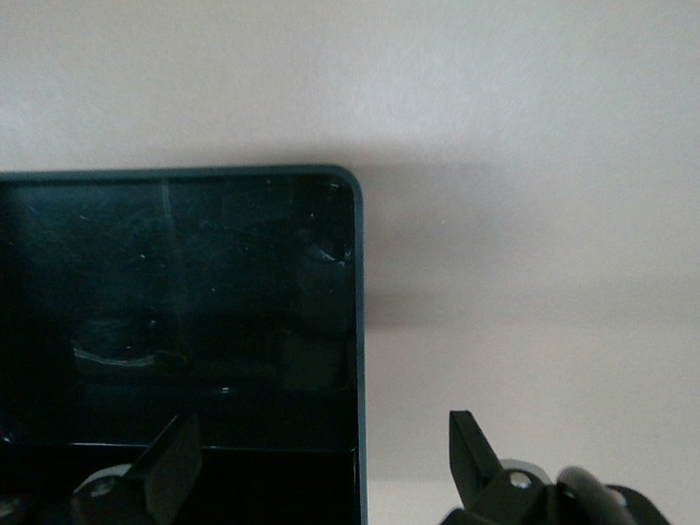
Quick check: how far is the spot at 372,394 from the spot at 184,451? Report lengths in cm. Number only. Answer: 21
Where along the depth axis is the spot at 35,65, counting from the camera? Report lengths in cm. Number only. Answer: 27
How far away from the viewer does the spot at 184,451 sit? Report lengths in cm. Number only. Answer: 14
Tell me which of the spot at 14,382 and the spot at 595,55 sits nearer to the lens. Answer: spot at 595,55
